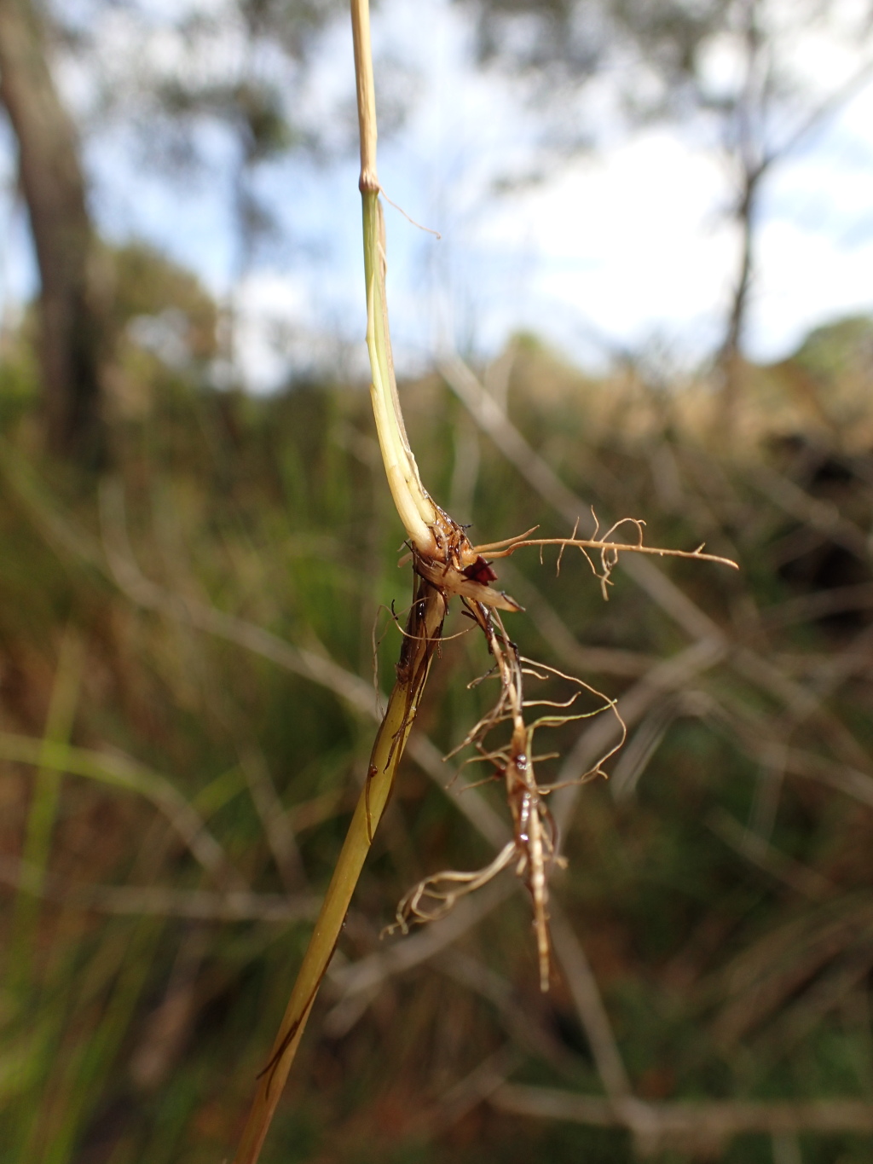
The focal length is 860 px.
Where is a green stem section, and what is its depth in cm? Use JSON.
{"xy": [385, 392], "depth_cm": 9.4}
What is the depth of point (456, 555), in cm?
10.0
